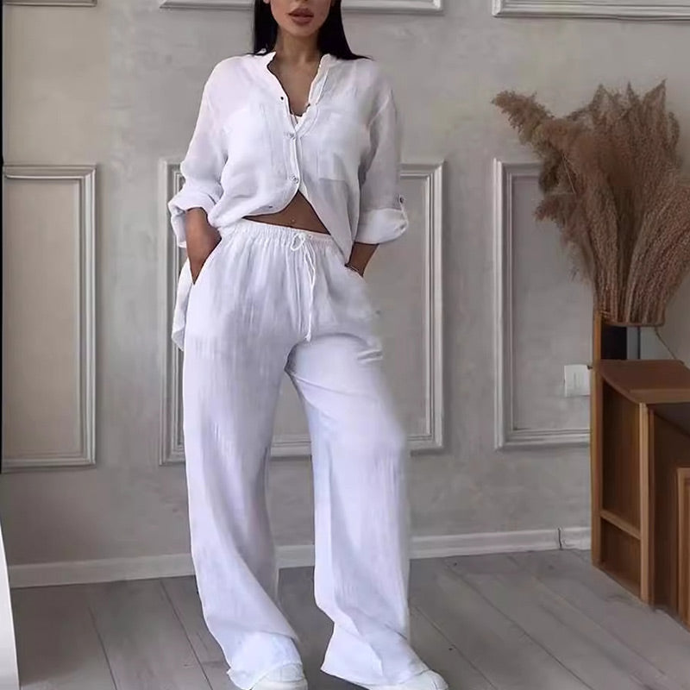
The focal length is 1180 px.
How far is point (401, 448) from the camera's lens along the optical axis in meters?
2.17

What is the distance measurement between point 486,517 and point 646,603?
0.60m

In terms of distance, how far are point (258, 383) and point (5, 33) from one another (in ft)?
4.24

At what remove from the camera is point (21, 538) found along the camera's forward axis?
305 centimetres

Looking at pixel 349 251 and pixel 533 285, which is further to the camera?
pixel 533 285

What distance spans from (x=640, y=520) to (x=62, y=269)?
1583 millimetres

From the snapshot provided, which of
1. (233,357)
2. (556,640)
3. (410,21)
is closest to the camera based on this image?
(233,357)

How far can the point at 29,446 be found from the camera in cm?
303

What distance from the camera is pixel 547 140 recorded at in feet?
9.94

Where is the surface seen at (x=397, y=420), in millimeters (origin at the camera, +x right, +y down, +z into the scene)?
(96, 139, 2186)

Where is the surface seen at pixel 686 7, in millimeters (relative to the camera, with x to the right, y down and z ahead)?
(962, -952, 3334)

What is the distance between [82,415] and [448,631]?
109 centimetres

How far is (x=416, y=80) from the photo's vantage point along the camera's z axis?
10.4ft

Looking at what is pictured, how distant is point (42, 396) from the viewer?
303 cm

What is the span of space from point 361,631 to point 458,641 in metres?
0.46

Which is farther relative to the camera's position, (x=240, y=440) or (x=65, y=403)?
(x=65, y=403)

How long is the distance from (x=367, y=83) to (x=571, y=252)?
43.6 inches

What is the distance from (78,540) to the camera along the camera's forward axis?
3.09 meters

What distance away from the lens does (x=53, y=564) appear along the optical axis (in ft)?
10.0

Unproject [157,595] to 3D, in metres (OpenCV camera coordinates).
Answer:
(-0.47, 0.63, 2.96)

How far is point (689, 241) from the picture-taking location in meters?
2.96

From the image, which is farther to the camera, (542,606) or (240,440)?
(542,606)

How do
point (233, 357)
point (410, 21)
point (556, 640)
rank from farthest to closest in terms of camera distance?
1. point (410, 21)
2. point (556, 640)
3. point (233, 357)
